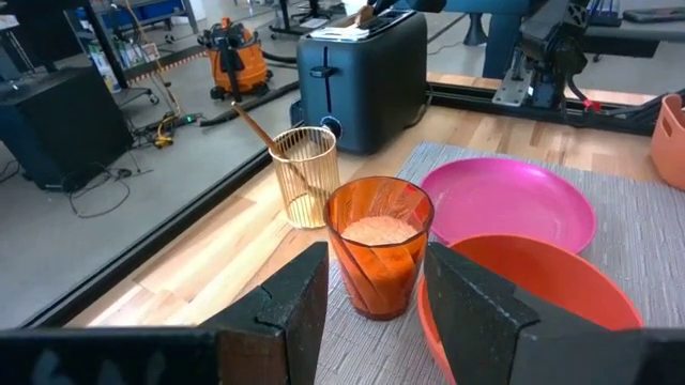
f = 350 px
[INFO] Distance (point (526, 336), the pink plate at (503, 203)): 413 mm
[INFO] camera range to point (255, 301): 67 mm
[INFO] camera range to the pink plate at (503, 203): 433 mm
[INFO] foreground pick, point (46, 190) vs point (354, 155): point (354, 155)
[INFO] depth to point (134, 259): 402 mm
